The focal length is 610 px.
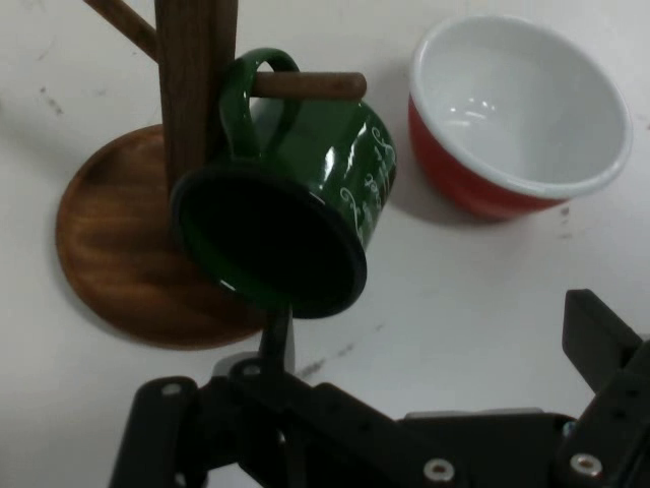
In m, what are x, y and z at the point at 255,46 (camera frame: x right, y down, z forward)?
(-0.051, -0.143, 0.449)

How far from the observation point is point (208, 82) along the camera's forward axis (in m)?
0.244

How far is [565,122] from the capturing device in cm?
42.5

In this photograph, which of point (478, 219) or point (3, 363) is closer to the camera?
point (3, 363)

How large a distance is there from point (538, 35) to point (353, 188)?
24.4 centimetres

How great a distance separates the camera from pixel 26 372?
302 mm

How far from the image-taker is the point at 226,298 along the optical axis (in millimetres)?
339

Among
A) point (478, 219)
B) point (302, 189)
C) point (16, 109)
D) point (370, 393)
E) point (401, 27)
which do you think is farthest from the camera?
point (401, 27)

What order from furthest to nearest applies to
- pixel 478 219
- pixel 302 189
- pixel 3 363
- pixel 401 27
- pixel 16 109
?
pixel 401 27, pixel 478 219, pixel 16 109, pixel 3 363, pixel 302 189

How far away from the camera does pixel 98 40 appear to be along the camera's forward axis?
421 millimetres

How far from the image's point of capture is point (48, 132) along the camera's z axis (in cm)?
37.4

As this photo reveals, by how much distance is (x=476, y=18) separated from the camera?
409 mm

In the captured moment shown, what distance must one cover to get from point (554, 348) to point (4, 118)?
0.360 meters

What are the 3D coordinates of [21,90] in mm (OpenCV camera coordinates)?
(-188, -94, 384)

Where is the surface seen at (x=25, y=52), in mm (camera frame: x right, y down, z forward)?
(-193, -123, 400)

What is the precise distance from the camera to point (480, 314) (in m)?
0.379

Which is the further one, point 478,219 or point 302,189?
point 478,219

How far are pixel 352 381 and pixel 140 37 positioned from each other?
0.203m

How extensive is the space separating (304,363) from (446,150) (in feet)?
0.483

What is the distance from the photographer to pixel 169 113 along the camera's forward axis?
26.6 cm

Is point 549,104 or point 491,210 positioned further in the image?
point 549,104

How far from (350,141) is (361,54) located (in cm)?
22.7

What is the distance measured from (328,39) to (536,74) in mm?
154
